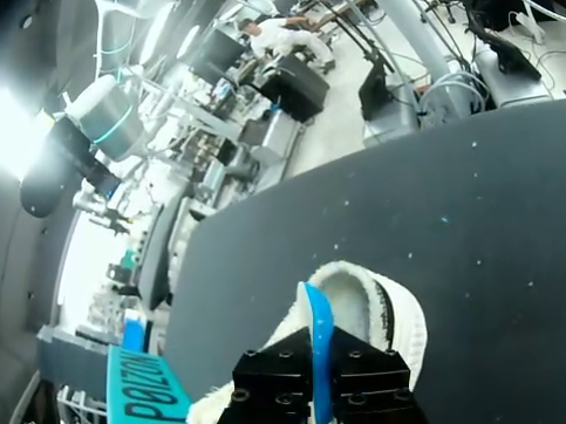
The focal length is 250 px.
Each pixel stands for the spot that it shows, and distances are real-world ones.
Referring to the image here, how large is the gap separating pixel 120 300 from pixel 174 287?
4.097 metres

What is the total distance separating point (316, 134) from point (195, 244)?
5.162 feet

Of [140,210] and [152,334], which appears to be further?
[140,210]

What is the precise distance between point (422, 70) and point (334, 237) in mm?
1608

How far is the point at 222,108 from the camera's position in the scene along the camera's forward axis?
92.65 inches

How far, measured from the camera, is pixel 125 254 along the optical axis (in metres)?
3.895

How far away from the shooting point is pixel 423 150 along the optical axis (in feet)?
0.593

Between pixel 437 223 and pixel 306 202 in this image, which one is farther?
pixel 306 202

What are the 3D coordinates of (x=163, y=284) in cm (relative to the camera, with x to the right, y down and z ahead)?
(-61.3, 33.8, 110.8)

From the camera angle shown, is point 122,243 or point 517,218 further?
point 122,243

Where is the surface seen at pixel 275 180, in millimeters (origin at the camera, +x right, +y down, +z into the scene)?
(-57, -242, 1930)

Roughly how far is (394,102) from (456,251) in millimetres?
952

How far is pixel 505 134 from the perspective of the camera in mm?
122

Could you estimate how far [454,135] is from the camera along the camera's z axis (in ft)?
0.528

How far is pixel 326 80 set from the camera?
2.344 m

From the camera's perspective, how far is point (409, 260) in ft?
0.500

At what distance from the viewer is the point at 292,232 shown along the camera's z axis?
279 mm

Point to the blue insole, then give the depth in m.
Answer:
[314,330], 0.097 m
